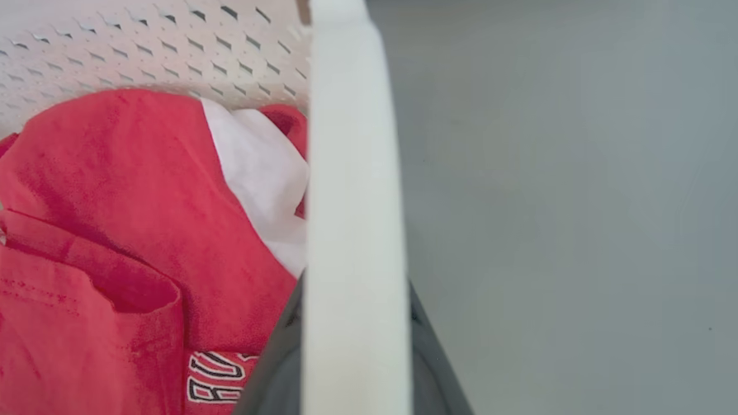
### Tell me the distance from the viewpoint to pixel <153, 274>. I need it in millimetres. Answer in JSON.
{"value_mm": 142}

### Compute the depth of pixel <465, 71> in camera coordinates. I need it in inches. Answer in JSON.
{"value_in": 7.8}

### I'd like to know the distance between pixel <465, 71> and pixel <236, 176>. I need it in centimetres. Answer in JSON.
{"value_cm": 12.6}

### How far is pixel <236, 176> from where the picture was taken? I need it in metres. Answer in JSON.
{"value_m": 0.133}

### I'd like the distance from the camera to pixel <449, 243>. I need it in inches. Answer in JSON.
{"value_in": 7.5}

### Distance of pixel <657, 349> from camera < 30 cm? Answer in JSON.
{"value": true}

